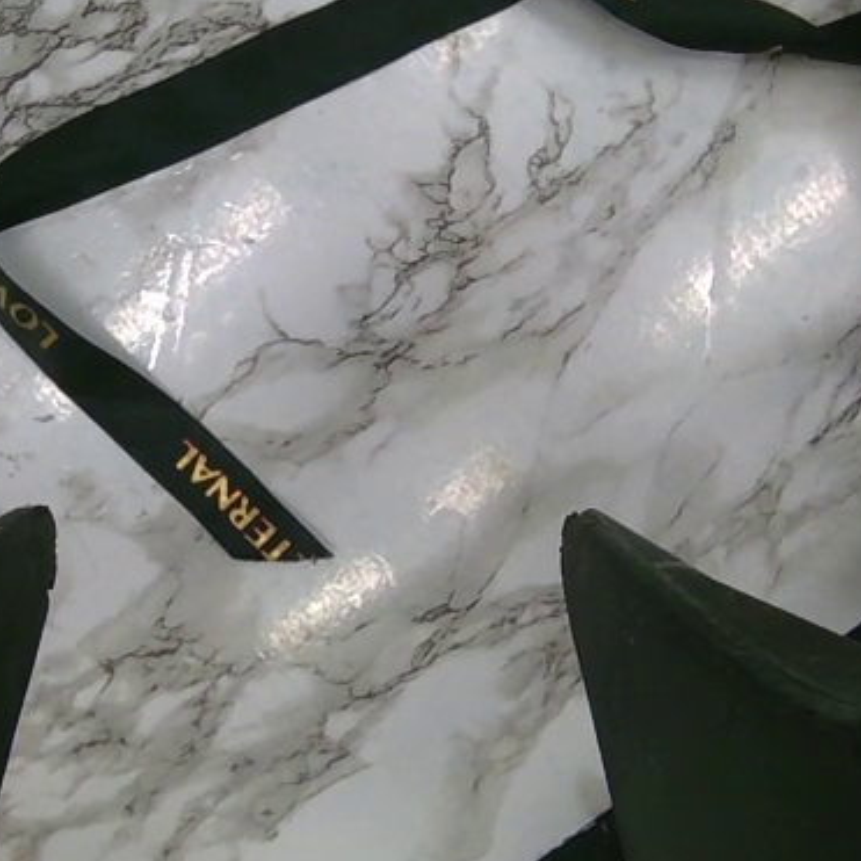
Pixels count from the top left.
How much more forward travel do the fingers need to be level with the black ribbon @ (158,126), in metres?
0.176 metres
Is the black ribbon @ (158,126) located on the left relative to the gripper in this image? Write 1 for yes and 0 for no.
1
